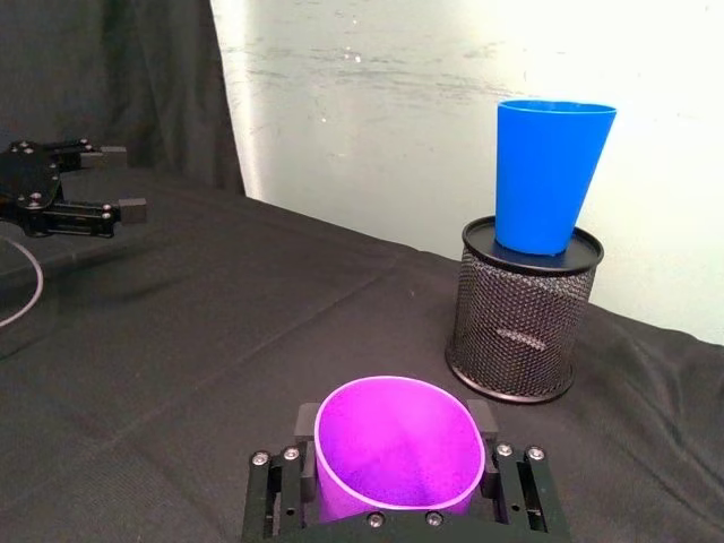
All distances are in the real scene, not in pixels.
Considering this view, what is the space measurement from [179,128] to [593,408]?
3.029 ft

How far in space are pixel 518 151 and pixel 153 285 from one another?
339 millimetres

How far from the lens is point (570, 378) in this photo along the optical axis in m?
0.30

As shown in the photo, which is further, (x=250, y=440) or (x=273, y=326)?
(x=273, y=326)

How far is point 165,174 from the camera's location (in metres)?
0.77

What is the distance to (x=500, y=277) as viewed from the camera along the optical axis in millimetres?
255

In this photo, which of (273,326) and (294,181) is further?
(294,181)

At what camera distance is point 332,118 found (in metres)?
0.89

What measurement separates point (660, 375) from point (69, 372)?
408 millimetres

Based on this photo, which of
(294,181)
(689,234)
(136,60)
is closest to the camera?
(689,234)

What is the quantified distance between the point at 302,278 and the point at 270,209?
0.695 feet

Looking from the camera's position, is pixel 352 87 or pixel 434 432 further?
pixel 352 87

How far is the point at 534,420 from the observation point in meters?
0.27

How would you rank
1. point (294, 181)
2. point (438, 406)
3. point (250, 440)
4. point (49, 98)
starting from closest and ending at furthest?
point (438, 406) < point (250, 440) < point (49, 98) < point (294, 181)

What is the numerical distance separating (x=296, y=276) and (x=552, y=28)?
49.1 cm

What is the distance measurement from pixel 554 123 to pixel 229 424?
246 millimetres

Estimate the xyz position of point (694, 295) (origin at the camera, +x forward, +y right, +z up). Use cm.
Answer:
(61.3, 46.2, -3.3)

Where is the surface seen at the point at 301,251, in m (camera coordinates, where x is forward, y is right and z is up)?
(0.491, -0.066, 0.023)

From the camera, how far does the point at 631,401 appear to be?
0.28 meters

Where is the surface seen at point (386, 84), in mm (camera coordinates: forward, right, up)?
(782, 44, 331)

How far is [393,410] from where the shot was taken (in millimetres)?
163

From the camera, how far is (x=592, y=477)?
0.23 m

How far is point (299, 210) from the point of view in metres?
1.05
